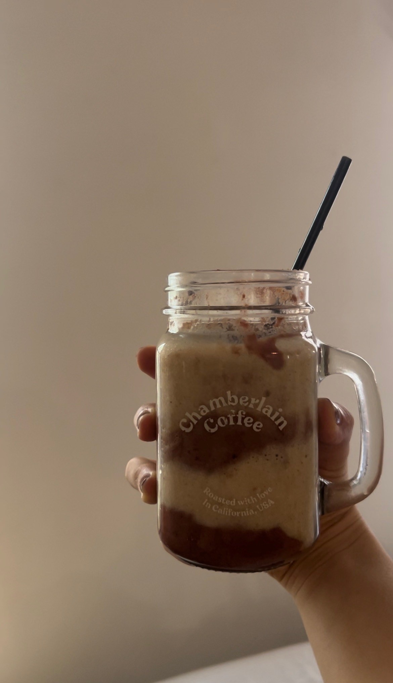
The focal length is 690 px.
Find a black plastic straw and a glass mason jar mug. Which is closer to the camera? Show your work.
Black plastic straw: pixel (322, 214), depth ≈ 32.8 cm
Glass mason jar mug: pixel (249, 420), depth ≈ 28.0 cm
Depths: 28.0 < 32.8
Closer to the camera: glass mason jar mug
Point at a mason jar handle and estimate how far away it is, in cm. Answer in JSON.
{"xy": [367, 429], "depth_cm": 31.5}
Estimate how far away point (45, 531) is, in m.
0.49
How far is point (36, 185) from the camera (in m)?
0.47
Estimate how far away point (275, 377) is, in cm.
28.3
